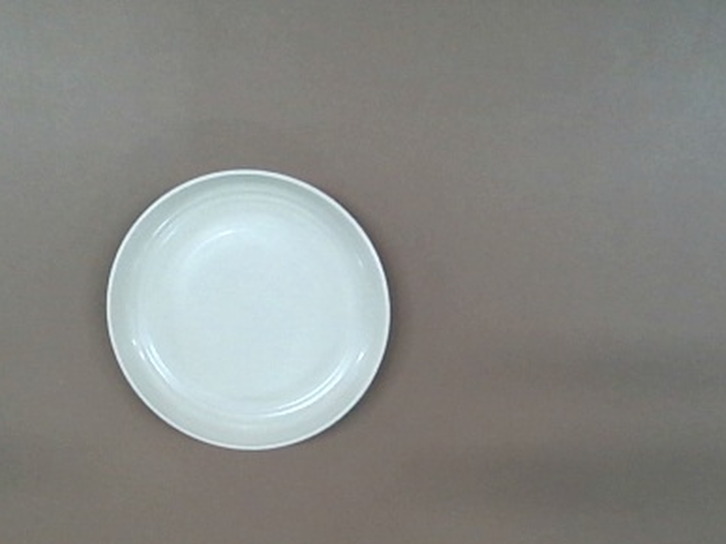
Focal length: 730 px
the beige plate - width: 7.9 inches
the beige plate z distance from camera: 20.8 inches
